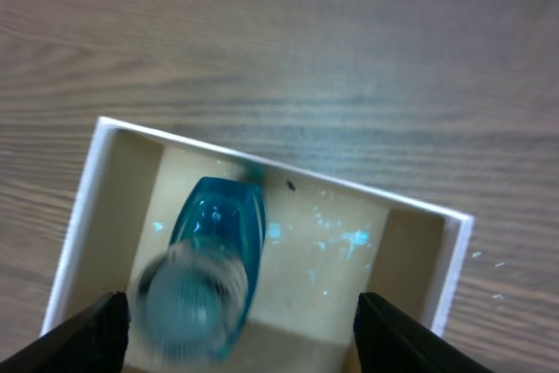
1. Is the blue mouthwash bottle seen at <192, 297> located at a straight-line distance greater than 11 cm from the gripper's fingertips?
No.
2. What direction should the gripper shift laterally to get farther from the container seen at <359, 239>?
Left.
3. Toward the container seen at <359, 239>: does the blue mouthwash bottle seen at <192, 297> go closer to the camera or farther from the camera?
Farther.
